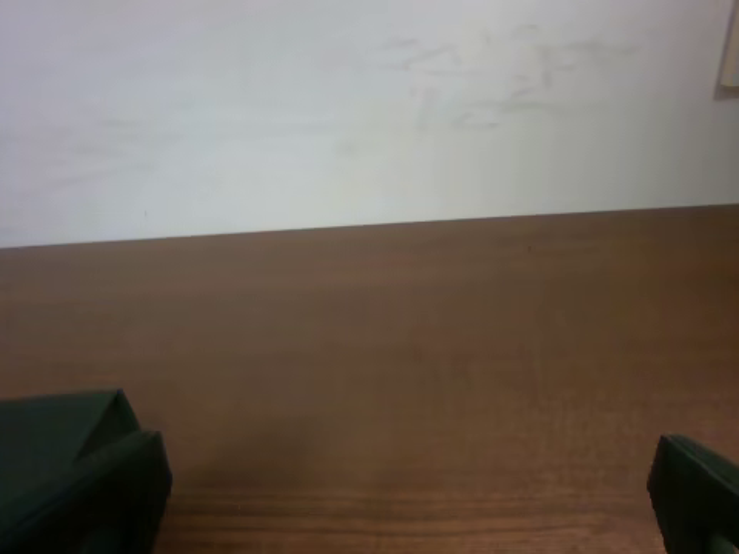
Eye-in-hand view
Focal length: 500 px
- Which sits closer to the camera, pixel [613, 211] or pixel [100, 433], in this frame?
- Pixel [100, 433]
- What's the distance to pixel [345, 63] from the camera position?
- 21.4 inches
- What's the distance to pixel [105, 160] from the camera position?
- 24.4 inches
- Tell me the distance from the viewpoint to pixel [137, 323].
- 19.2 inches
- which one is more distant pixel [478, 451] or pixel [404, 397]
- Pixel [404, 397]
